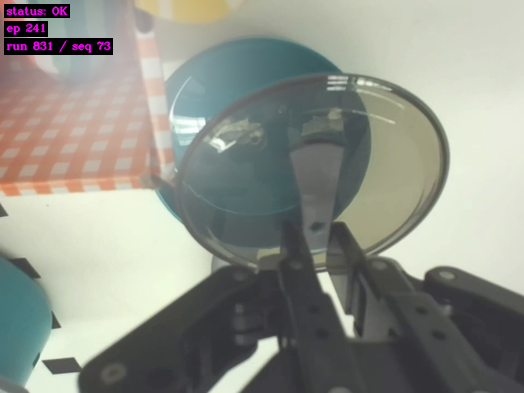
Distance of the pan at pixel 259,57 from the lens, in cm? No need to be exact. Around 18 centimetres.
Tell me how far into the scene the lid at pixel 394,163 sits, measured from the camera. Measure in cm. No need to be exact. Around 16 centimetres.
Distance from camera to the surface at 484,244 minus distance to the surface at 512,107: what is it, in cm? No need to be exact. Around 5 centimetres.
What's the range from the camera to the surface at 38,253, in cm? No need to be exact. Around 26 centimetres.
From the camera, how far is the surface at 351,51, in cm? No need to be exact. Around 20 centimetres.
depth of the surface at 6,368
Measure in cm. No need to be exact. Around 22 centimetres.
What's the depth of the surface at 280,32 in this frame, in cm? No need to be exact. Around 20 centimetres.
